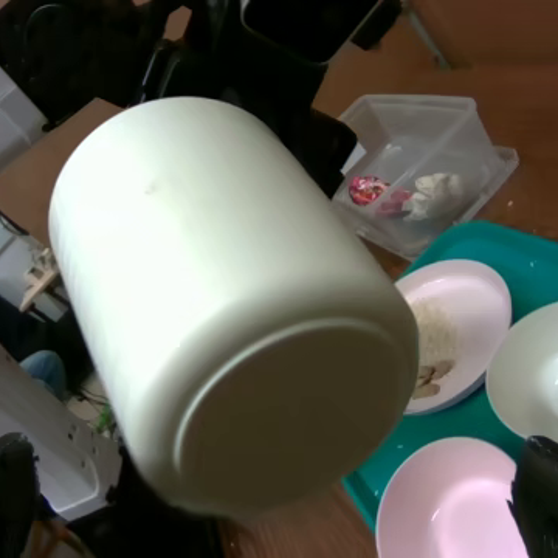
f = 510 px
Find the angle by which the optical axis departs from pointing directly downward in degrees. Approximately 64 deg
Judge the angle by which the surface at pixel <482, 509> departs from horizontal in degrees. Approximately 12 deg
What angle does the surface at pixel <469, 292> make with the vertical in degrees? Approximately 88 deg
